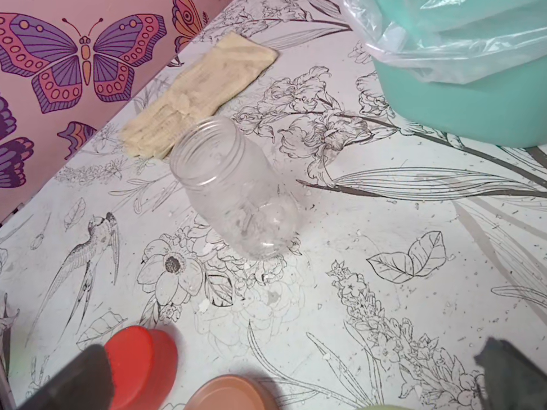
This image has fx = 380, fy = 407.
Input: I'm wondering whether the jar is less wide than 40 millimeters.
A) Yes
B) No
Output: B
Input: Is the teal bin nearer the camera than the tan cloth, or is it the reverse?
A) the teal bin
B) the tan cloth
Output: A
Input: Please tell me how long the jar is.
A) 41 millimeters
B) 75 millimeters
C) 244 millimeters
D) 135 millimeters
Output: D
